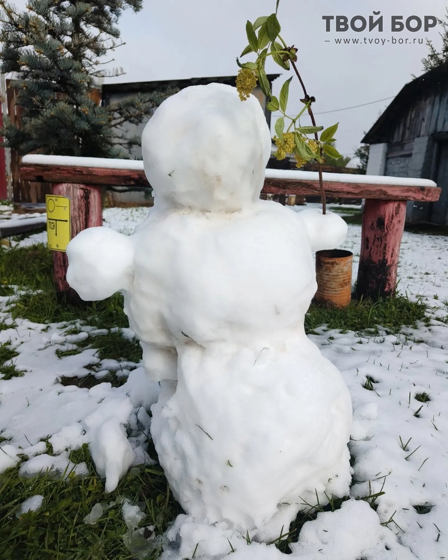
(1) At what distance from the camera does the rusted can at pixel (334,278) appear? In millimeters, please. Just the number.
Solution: 1513
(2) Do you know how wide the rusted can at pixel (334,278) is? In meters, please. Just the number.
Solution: 0.110
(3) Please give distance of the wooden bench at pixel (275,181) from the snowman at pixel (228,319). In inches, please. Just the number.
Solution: 31.5
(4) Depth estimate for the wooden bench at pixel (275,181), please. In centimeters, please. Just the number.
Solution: 148.5
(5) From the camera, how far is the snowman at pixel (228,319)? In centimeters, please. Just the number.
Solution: 78.7
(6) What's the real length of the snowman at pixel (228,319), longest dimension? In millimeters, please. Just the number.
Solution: 734
